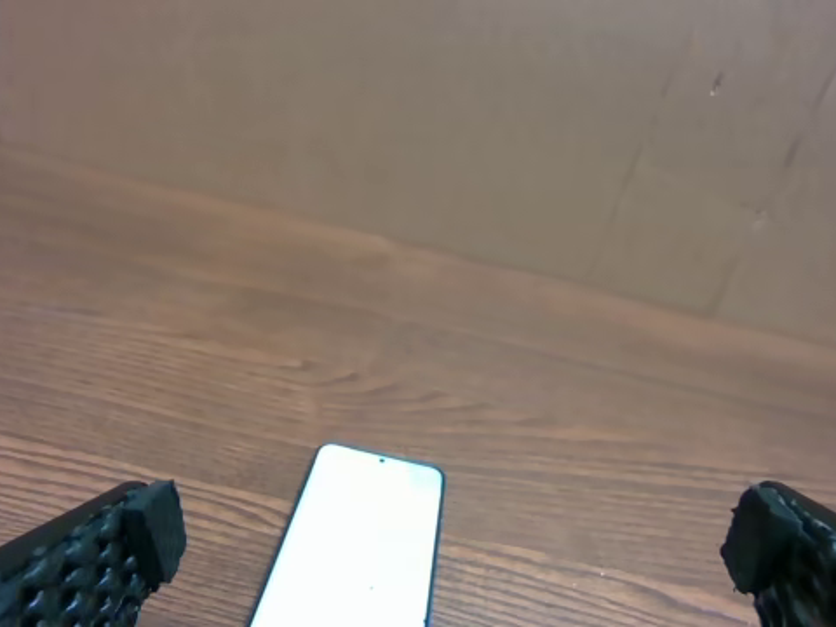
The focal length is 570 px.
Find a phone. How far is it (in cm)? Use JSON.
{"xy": [350, 577], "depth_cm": 26.0}
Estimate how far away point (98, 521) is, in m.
0.073
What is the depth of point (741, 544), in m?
0.096
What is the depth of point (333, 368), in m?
0.401
